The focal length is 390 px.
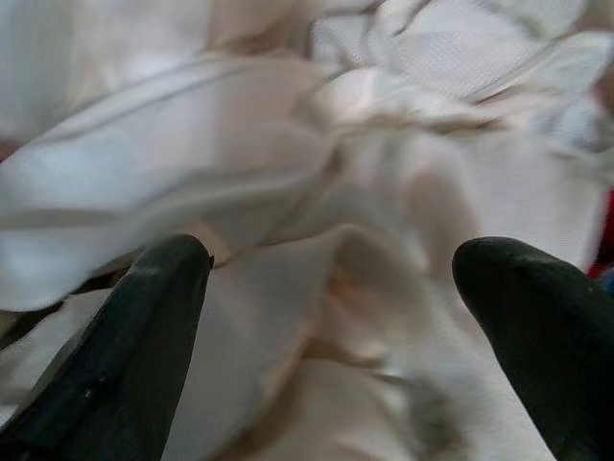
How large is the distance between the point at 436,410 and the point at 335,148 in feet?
0.346

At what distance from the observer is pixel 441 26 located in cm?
22.0

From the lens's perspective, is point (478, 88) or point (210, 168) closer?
point (210, 168)

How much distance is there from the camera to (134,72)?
0.549 ft

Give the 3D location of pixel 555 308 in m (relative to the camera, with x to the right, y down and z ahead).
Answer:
(0.043, 0.014, 0.067)

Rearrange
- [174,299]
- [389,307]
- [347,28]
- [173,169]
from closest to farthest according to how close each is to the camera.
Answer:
[174,299]
[389,307]
[173,169]
[347,28]

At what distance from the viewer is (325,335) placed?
4.47 inches

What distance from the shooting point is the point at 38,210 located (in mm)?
135

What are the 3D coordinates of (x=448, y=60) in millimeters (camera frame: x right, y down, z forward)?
(82, -94, 221)

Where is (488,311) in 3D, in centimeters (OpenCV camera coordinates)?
(4.2, 2.0, 8.8)

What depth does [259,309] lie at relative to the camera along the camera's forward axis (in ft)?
0.379

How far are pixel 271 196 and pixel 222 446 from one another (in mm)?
82

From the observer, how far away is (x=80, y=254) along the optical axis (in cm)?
12.9

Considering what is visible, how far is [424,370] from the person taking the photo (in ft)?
0.350

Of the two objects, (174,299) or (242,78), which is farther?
(242,78)

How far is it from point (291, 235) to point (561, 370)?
8.9 centimetres

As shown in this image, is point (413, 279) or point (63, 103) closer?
point (413, 279)

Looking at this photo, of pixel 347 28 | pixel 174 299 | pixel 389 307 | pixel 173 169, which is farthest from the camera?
pixel 347 28

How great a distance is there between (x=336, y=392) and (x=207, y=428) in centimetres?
3.4

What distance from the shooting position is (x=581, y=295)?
67 millimetres

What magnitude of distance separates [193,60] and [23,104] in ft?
0.240

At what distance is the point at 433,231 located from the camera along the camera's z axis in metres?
0.134
